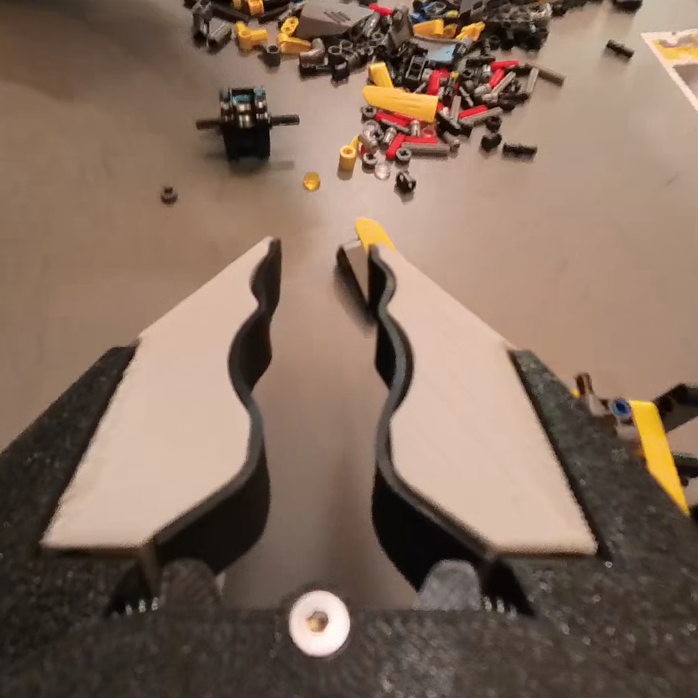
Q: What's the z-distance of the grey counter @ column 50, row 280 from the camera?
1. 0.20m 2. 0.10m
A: 1
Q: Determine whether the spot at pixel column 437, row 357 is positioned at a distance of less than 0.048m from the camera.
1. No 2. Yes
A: 1
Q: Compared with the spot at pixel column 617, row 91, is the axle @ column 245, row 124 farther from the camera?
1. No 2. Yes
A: 1
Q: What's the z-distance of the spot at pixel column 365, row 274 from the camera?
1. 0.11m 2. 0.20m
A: 2
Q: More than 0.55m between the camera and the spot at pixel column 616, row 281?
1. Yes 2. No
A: 2
